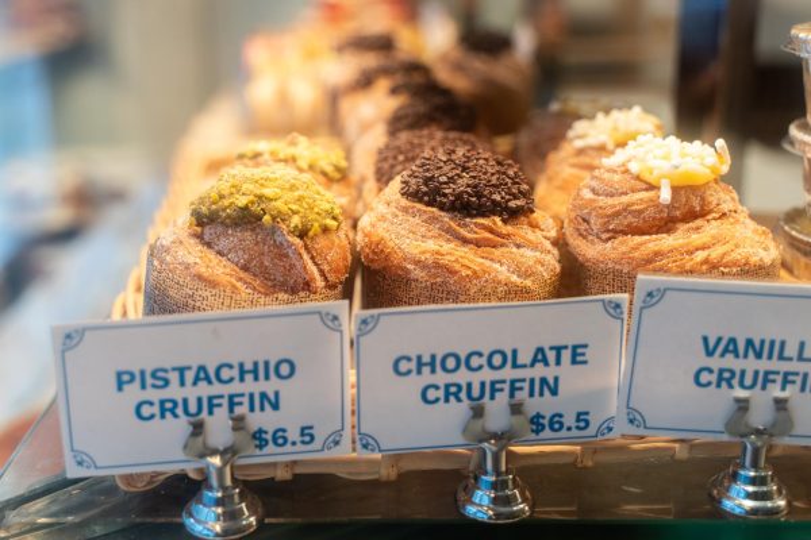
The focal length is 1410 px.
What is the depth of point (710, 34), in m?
0.72
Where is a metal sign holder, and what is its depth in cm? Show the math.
Location: (494, 471)
Opposite edges: (492, 521), (510, 402)
Size in pixels = √((510 - 492)² + (521 - 402)²) = 120 px
Actual size ≈ 4.3 cm
Depth = focal length · actual size / size in pixels = 1410 · 4.3 / 120 = 50.5 cm
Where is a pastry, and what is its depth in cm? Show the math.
Location: (664, 219)
Opposite edges: (569, 213), (769, 232)
Size in pixels = √((769 - 569)² + (232 - 213)²) = 201 px
Actual size ≈ 7.9 cm
Depth = focal length · actual size / size in pixels = 1410 · 7.9 / 201 = 55.4 cm
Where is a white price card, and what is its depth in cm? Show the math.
Location: (204, 382)
Opposite edges: (58, 401), (348, 371)
Size in pixels = √((348 - 58)² + (401 - 371)²) = 292 px
Actual size ≈ 9.9 cm
Depth = focal length · actual size / size in pixels = 1410 · 9.9 / 292 = 47.8 cm
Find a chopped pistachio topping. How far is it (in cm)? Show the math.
Location: (268, 200)
Opposite edges: (198, 197), (339, 208)
Size in pixels = √((339 - 198)² + (208 - 197)²) = 141 px
Actual size ≈ 5.5 cm
Depth = focal length · actual size / size in pixels = 1410 · 5.5 / 141 = 55.0 cm
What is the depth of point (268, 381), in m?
0.48
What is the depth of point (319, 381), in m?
0.49
